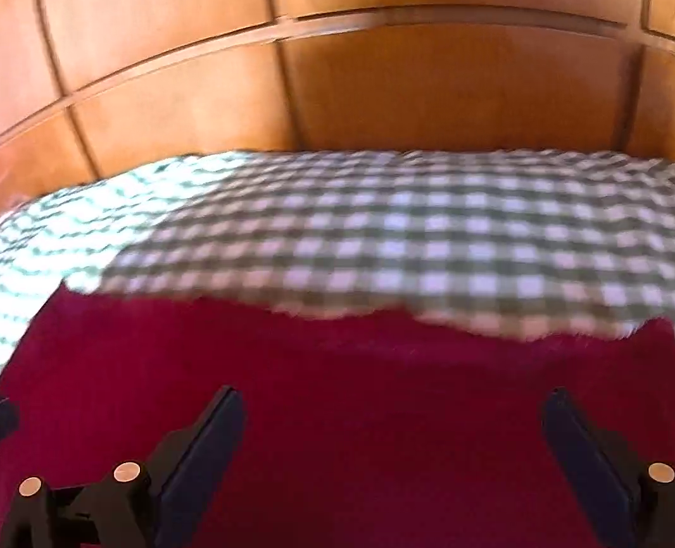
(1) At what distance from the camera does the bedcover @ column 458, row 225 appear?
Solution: ~268 millimetres
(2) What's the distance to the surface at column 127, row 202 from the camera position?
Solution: ~414 millimetres
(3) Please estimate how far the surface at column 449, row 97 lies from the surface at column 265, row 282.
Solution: ~290 millimetres
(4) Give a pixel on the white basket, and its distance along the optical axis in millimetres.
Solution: I don't see a white basket.
